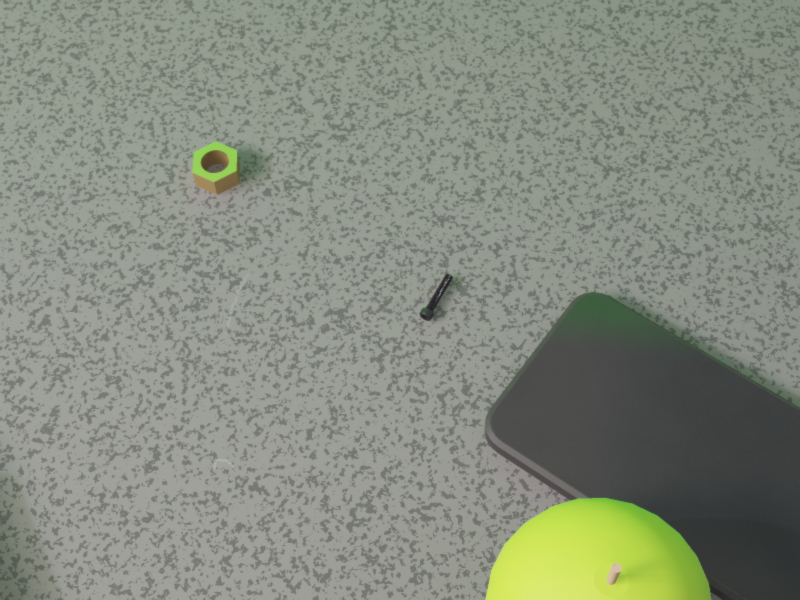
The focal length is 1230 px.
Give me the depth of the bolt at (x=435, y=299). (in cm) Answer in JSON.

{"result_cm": 42.4}

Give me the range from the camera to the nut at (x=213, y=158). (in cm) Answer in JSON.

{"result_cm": 45.6}

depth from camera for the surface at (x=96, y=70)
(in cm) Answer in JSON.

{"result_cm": 48.4}

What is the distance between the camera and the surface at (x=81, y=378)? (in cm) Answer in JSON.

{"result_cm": 41.5}

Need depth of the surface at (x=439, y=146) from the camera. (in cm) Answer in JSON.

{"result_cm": 46.2}

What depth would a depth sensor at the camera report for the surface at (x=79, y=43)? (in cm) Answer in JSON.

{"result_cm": 49.1}

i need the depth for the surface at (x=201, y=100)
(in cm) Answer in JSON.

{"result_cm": 47.5}

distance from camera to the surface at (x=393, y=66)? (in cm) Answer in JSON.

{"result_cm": 48.2}

